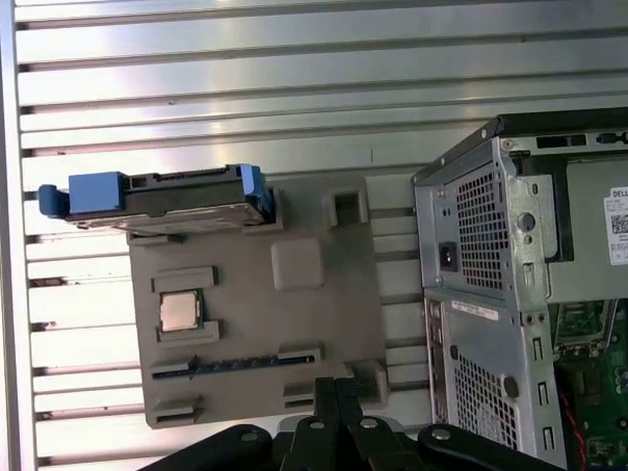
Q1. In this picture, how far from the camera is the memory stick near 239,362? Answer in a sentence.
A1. The picture puts the memory stick near 239,362 at a depth of 0.355 metres.

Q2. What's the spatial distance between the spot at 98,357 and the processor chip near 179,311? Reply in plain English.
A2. Straight-line distance, the spot at 98,357 to the processor chip near 179,311: 0.091 metres.

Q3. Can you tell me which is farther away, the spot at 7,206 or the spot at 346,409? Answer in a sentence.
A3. Ranking the spot at 7,206 and the spot at 346,409 by depth, the farther comes out as the spot at 7,206.

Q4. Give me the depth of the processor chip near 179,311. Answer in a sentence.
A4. In camera coordinates, the processor chip near 179,311 has a depth of 0.354 metres.

